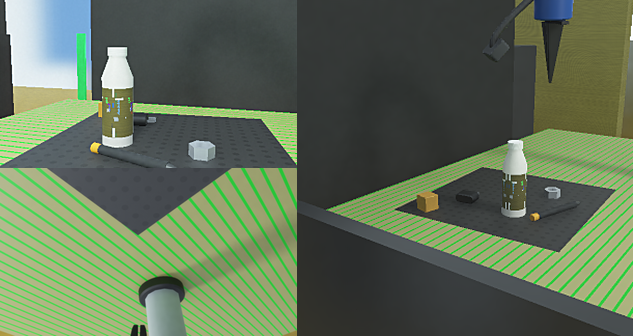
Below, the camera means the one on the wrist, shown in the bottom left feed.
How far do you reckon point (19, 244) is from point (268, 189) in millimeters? Roughly 377 mm
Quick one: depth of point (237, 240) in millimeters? Roughly 474 mm
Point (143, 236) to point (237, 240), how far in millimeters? Roughly 161 mm
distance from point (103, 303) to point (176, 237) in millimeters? Roughly 218 mm
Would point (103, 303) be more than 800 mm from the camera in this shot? Nope
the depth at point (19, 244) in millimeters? Roughly 431 mm
